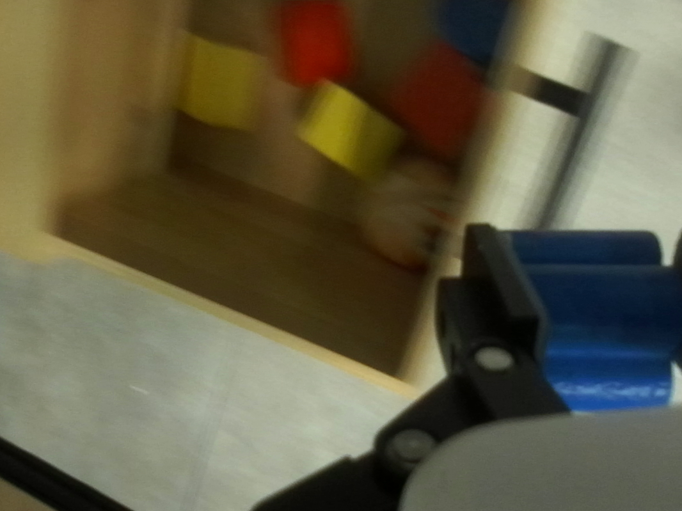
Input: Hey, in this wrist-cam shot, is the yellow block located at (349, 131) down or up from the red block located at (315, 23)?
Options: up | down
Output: down
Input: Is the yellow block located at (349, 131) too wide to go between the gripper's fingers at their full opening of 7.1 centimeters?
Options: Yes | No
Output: No
